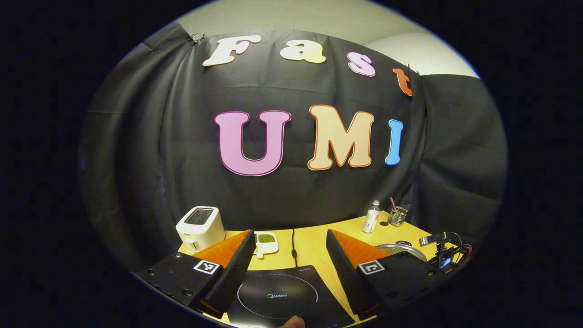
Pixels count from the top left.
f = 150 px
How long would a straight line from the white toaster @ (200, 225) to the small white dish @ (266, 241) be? 26.4 cm
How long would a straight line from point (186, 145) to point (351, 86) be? 80.3 cm
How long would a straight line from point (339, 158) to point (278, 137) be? 27.4 cm
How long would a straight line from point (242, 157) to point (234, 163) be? 4.2 cm
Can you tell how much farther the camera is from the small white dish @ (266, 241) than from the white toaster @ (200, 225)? 13.8 cm
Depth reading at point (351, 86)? 55.4 cm
